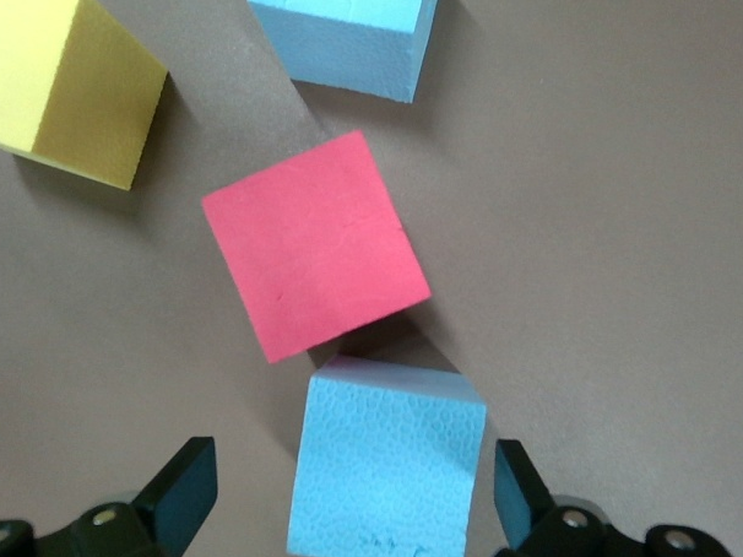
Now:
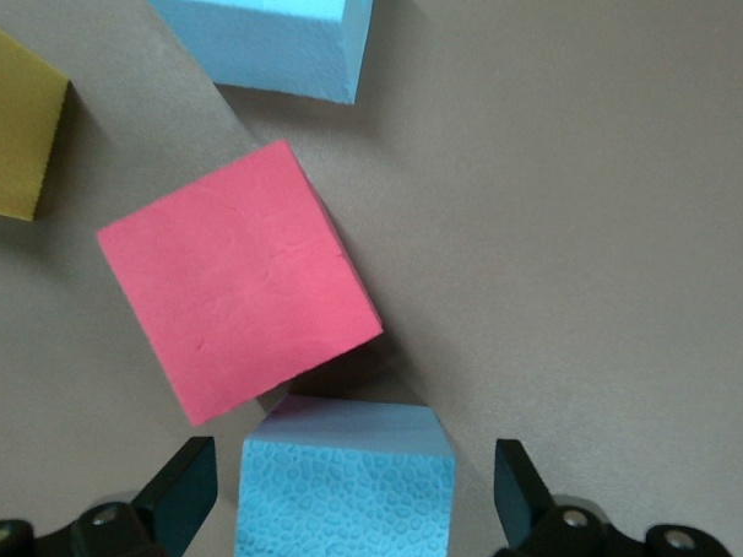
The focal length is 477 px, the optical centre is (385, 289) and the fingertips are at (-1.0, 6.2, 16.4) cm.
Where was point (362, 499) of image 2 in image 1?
[405, 433]
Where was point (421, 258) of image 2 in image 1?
[463, 242]
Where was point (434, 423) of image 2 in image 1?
[466, 385]
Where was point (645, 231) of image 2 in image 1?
[667, 228]
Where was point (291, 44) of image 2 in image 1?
[366, 50]
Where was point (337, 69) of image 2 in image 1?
[403, 72]
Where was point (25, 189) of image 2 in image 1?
[127, 163]
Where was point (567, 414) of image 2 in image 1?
[585, 390]
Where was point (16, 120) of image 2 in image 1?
[127, 104]
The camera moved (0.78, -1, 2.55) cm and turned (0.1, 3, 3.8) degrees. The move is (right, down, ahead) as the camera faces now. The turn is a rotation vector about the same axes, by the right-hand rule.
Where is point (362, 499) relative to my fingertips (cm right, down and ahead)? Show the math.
In image 1: (405, 433)
Lens distortion: small
Without the rotation = (405, 433) rotated by (-0.1, -3, -3.8) degrees = (390, 433)
Disparity in y = 433 - 499 = -66 px
Pixels from centre = 433 - 289 = 144 px
Depth = (focal length * move down - pixels from centre * move ahead) / disparity = (477 * (-1) - 144 * 2.55) / (-66) = (-477 - 367.2) / (-66) = -844.2 / (-66) = 12.8 cm
Right of the camera = (x - centre x) * depth / focal length = (362 - 385) * 12.8 / 477 = -0.6 cm
Down from the camera = (y - centre y) * depth / focal length = (499 - 289) * 12.8 / 477 = 5.6 cm
From the fingertips = (right, down, depth) - fingertips = (-0.6, 5.6, 12.8) - (-1.0, 6.2, 16.4) = (0.4, -0.6, -3.6) cm
Is that point where the fingertips would close? maybe
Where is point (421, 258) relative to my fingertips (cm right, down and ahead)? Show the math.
In image 1: (463, 242)
Lens distortion: small
Without the rotation = (463, 242) rotated by (-0.1, -3, -3.8) degrees = (434, 239)
Disparity in y = 239 - 258 = -19 px
Pixels from centre = 239 - 289 = -50 px
Depth = (focal length * move down - pixels from centre * move ahead) / disparity = (477 * (-1) - (-50) * 2.55) / (-19) = (-477 - (-127.5)) / (-19) = -349.5 / (-19) = 18.4 cm
Right of the camera = (x - centre x) * depth / focal length = (421 - 385) * 18.4 / 477 = 1.4 cm
Down from the camera = (y - centre y) * depth / focal length = (258 - 289) * 18.4 / 477 = -1.2 cm
From the fingertips = (right, down, depth) - fingertips = (1.4, -1.2, 18.4) - (-1.0, 6.2, 16.4) = (2.4, -7.4, 2.0) cm
Is that point where the fingertips would close? no
